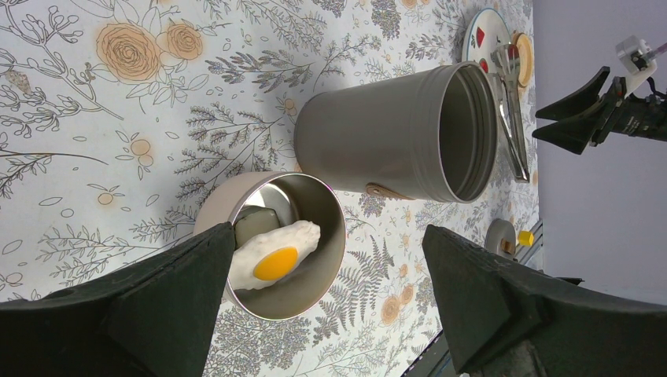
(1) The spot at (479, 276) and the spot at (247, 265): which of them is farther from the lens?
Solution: spot at (247, 265)
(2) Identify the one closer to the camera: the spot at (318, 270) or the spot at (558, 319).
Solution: spot at (558, 319)
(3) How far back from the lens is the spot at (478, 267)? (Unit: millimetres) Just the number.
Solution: 95
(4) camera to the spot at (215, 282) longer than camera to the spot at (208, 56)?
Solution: No
